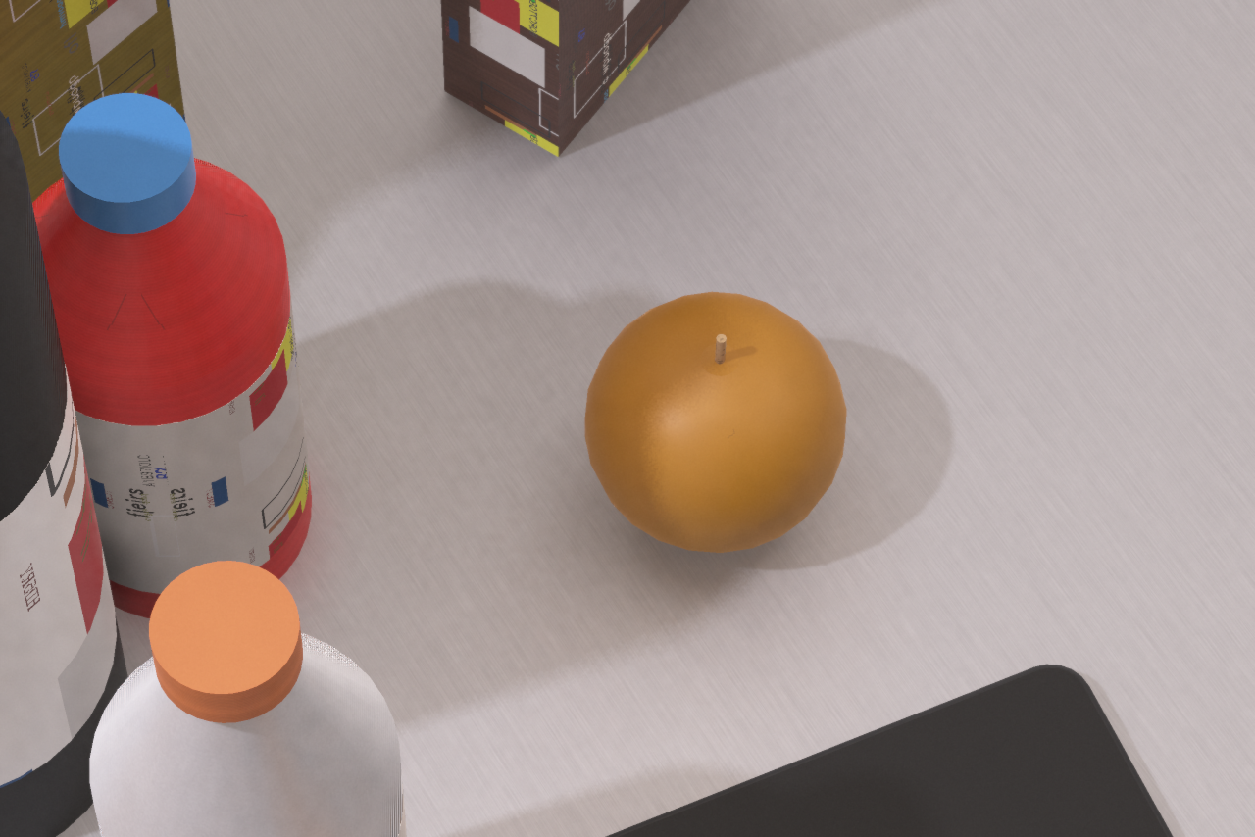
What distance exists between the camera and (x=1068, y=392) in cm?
106.5

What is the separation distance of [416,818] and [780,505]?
0.397 ft

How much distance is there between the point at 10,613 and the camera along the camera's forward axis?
89.4 centimetres

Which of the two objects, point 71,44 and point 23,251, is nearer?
point 23,251

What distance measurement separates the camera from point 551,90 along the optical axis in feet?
3.525

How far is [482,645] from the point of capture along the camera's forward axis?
1023 mm

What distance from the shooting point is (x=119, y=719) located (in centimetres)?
83.5

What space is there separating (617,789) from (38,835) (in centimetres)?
14.5

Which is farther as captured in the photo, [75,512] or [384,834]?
[75,512]

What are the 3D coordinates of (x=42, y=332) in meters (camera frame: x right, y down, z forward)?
(-0.124, -0.018, 0.840)

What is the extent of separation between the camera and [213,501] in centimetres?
97.6

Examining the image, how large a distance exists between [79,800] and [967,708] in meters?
0.224

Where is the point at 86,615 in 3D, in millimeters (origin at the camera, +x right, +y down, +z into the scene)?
(-127, 46, 935)

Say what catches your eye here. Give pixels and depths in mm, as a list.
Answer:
- bottle (175, 350): 922 mm

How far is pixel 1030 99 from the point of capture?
3.652 feet

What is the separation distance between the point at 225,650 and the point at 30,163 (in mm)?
275

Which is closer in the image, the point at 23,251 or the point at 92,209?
the point at 23,251

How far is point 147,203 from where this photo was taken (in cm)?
89.3
